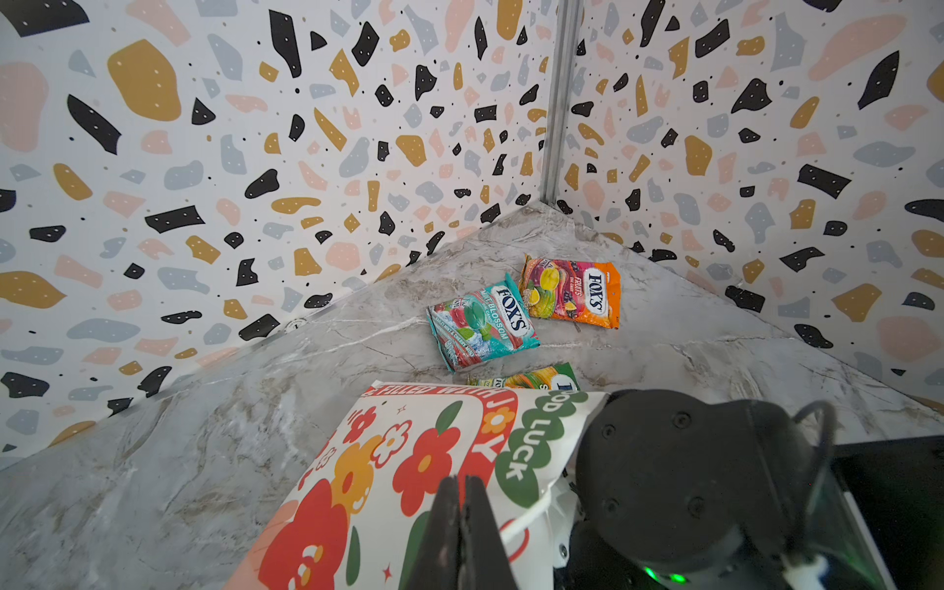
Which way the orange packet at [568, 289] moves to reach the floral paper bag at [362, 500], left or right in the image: left.
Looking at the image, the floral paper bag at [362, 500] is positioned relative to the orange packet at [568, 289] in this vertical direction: down.
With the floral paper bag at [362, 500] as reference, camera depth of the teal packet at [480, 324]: farther.
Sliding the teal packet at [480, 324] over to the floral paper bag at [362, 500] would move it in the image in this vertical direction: down.
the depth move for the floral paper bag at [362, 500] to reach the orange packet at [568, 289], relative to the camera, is farther
